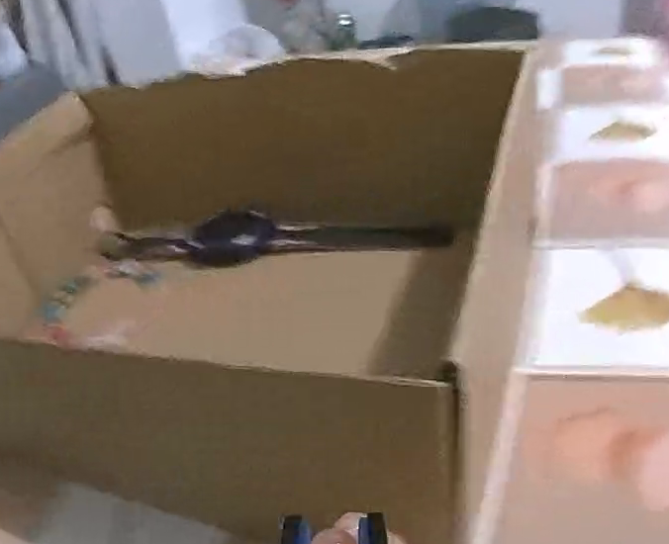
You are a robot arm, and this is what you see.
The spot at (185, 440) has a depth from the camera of 16.7 cm.
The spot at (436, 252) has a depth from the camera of 31.7 cm.
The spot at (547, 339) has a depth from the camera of 25.4 cm.
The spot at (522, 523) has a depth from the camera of 19.1 cm.
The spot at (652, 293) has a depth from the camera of 26.0 cm.
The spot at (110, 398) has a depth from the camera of 16.8 cm.
